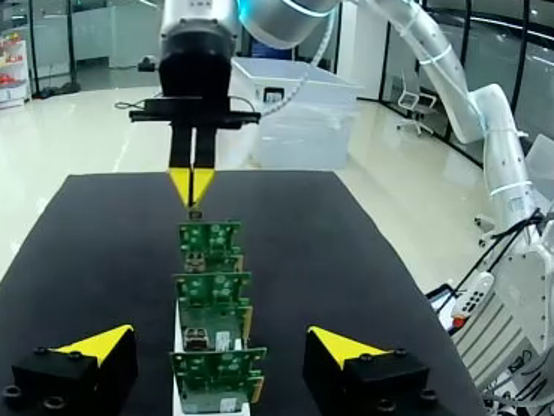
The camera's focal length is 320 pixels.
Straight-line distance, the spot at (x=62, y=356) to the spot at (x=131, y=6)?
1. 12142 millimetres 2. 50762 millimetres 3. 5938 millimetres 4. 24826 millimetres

3

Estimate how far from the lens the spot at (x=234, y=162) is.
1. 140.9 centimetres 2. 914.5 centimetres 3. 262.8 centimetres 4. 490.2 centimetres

3

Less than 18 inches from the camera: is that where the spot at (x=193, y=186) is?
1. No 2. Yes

2

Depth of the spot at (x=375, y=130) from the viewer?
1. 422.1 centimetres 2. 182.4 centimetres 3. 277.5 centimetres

1

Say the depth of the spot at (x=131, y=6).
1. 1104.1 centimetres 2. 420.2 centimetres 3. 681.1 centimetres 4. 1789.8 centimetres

2

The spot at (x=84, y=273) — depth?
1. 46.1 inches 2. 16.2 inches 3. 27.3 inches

2

